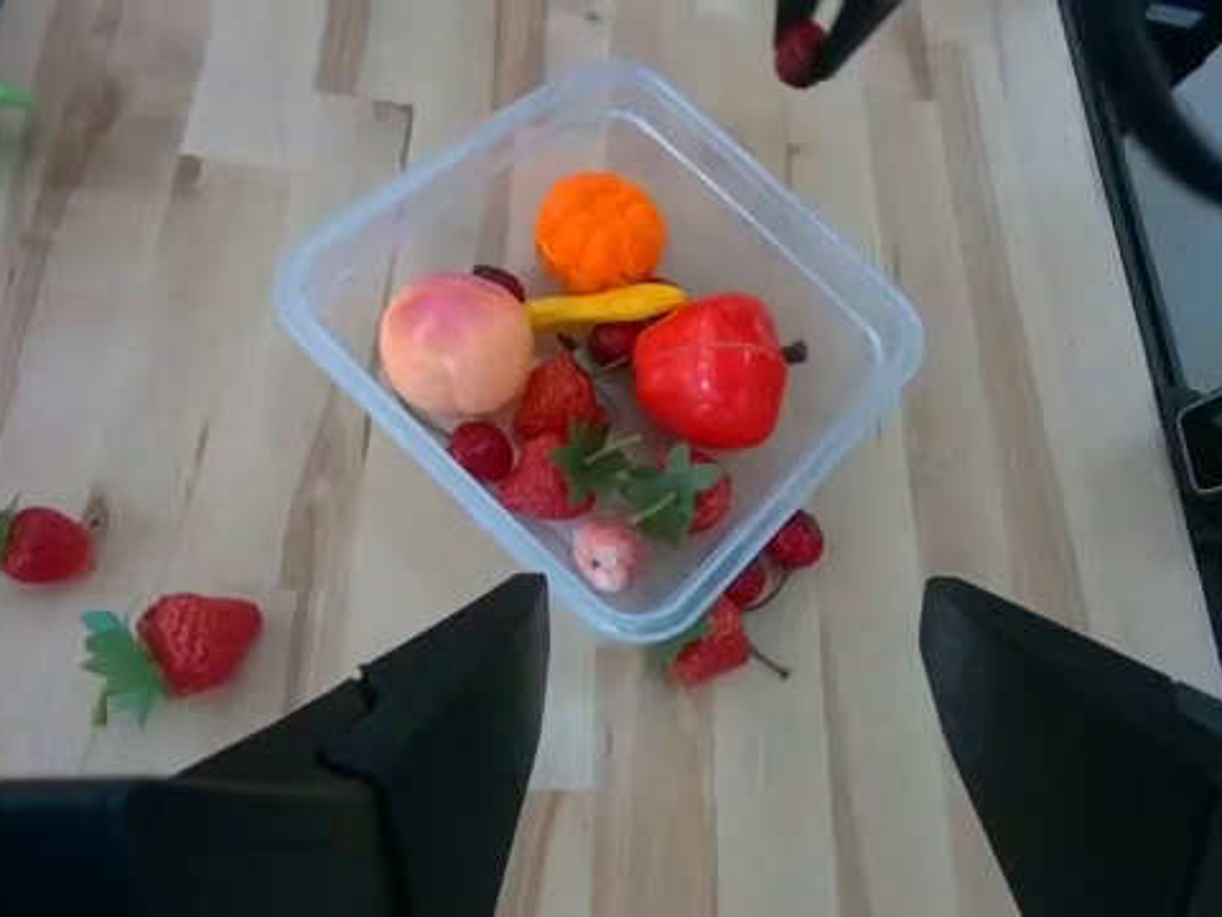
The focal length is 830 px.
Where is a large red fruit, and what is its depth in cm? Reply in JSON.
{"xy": [711, 365], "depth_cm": 29.7}
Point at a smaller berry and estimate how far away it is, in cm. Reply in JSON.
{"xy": [479, 444], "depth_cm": 29.6}
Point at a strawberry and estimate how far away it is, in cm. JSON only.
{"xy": [31, 548], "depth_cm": 25.5}
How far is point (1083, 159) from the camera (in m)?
0.46
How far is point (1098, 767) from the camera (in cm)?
7.0
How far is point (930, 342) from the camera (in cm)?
38.9
